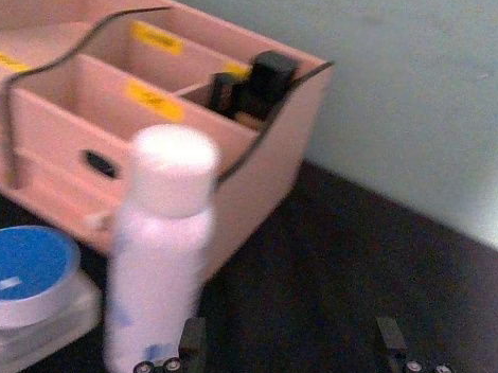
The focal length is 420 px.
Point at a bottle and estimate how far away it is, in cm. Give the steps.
Pixel: (163, 252)
Opposite edges: (113, 248), (205, 262)
Span in pixels = √((205 - 113)² + (262 - 248)²) = 93 px
Actual span ≈ 4.2 cm
Depth = focal length · actual span / span in pixels = 420 · 4.2 / 93 = 19.0 cm
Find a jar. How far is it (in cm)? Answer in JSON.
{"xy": [18, 284], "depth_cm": 20.7}
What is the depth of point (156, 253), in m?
0.177
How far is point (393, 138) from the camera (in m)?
0.460
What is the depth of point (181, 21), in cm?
39.4
